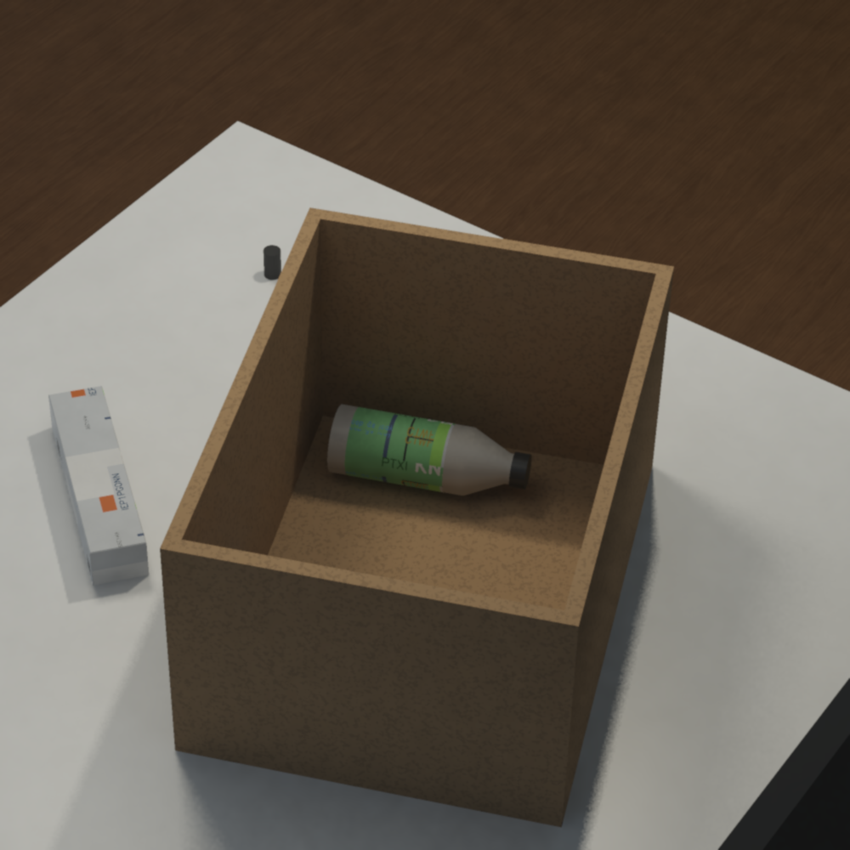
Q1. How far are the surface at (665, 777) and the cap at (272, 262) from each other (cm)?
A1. Approx. 66 cm

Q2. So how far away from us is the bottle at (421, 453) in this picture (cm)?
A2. Approx. 214 cm

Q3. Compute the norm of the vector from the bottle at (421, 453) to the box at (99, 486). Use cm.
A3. Approx. 27 cm

